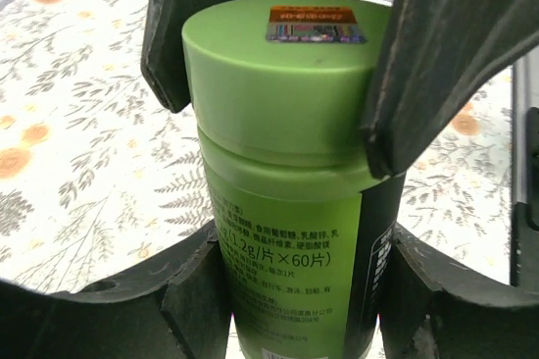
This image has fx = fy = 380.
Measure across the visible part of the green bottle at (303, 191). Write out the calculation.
Physical size ~ 4.4 cm
Edge pixels: (210, 199), (402, 183)
Size in pixels = sqrt((402 - 210)**2 + (199 - 183)**2) = 193 px
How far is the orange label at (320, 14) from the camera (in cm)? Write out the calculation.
Physical size ~ 1.8 cm
Edge pixels: (269, 14), (353, 14)
Size in pixels = 353 - 269 = 84 px
Distance = focal length * physical size / size in pixels = 380 * 1.8 / 84 = 8.1 cm
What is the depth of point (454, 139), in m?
0.491
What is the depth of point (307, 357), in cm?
10.5
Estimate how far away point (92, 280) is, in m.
0.333
